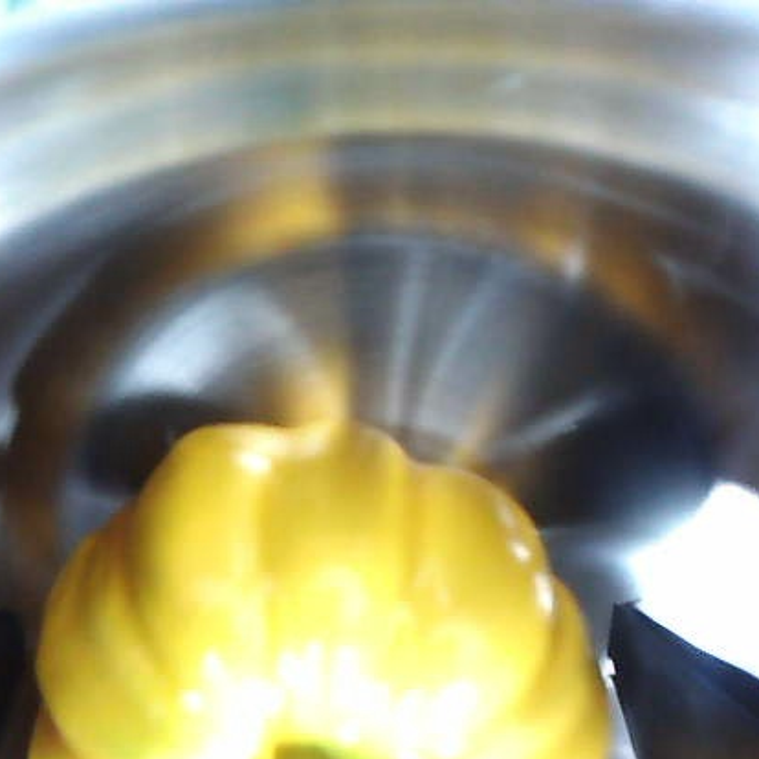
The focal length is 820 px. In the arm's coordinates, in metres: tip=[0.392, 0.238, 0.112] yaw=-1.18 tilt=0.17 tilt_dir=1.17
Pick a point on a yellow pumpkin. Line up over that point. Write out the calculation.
Yellow pumpkin: at (319, 607)
Spot straight below the gripper: (322, 636)
Error right in the picture: about 0.003 m
Error up in the picture: about 0.020 m
Picture right, in the arm's axes = (cos(yaw), sin(yaw)) = (cos(-1.18), sin(-1.18)) = (0.381, -0.925)
Picture up, in the arm's axes = (-sin(yaw), cos(yaw)) = (0.925, 0.381)
Move = error right * picture right + error up * picture up = 0.003 * (0.381, -0.925) + 0.020 * (0.925, 0.381) = (0.020, 0.005) m
Goal = tip + move = (0.392, 0.238) + (0.020, 0.005) = (0.412, 0.243) m
Length of the move = sqrt(0.020^2 + 0.005^2) = 0.021 m
Lined up to begin with (within 0.02 m)? 0.021 >= 0.02, so no
